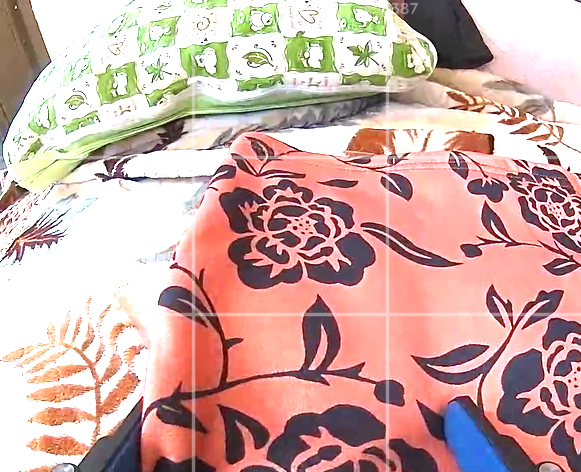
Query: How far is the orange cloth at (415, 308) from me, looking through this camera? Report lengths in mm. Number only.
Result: 128
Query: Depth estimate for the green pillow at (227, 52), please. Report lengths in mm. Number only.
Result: 282
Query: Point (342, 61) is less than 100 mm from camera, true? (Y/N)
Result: N
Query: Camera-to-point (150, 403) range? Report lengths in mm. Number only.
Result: 89
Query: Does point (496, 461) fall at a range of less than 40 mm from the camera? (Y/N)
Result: N
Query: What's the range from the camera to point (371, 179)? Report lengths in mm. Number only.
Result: 208
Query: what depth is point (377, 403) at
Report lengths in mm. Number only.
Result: 97
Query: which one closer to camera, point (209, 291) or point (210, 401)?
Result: point (210, 401)
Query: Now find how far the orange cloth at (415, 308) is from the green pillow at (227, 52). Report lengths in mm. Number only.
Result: 275
